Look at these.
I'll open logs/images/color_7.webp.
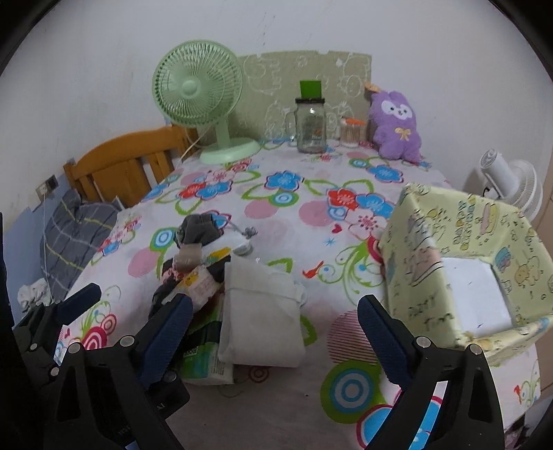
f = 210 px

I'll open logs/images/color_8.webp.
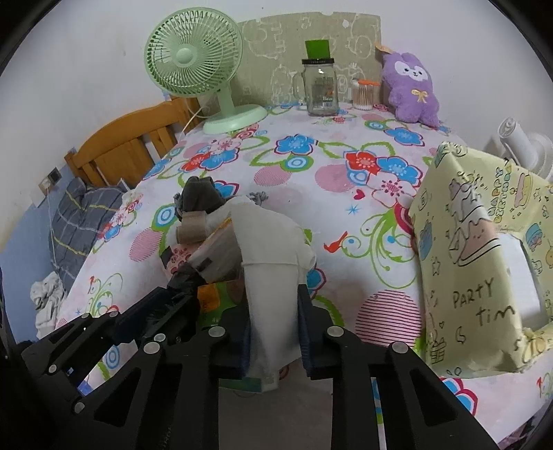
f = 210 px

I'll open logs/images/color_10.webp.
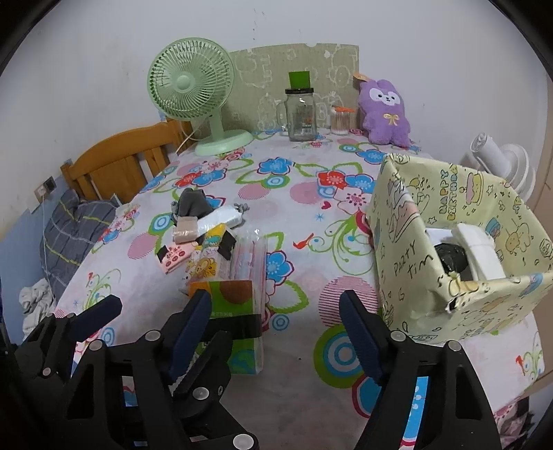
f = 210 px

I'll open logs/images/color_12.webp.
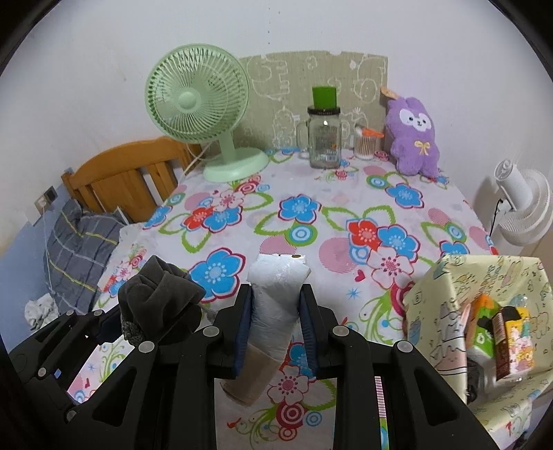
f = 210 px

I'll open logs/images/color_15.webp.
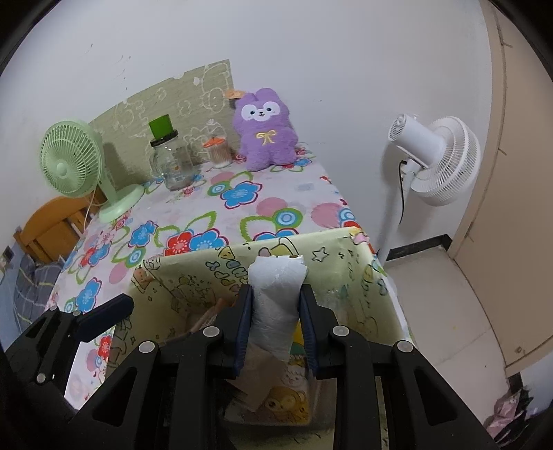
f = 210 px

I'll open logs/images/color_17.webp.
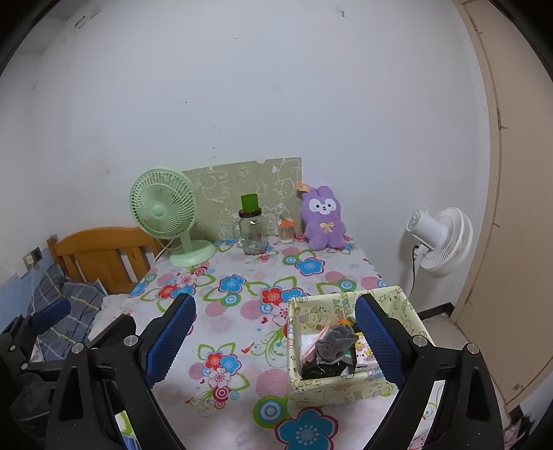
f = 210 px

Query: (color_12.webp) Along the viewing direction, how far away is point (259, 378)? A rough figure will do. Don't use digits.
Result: one hundred four millimetres
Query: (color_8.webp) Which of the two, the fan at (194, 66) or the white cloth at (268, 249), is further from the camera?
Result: the fan
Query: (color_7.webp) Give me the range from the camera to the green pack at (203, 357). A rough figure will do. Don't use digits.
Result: one hundred twenty-six millimetres
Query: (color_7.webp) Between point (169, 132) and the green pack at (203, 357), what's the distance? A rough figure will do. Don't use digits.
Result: seven hundred ten millimetres
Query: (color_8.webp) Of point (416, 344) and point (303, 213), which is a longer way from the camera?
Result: point (303, 213)
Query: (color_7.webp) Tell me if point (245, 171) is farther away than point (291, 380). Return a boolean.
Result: true
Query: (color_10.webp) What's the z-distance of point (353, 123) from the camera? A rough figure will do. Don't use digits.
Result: five hundred sixty-two millimetres
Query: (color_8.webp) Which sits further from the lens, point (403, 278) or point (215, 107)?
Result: point (215, 107)
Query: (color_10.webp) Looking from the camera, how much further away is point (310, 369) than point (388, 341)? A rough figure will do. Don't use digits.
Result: seventy-three millimetres
